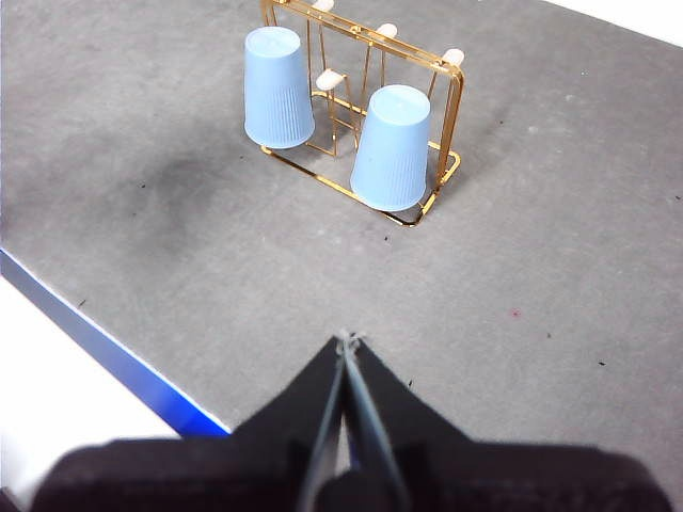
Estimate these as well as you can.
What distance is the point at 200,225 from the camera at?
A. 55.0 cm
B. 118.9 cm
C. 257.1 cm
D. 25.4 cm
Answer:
A.
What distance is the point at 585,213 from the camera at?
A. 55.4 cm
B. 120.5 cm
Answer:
A.
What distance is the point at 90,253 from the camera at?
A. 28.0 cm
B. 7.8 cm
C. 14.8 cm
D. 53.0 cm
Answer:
D.
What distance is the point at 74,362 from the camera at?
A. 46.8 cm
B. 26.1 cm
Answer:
A.
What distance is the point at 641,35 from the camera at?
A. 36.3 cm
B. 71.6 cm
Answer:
B.
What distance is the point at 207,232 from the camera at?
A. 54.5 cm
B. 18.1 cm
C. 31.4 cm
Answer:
A.
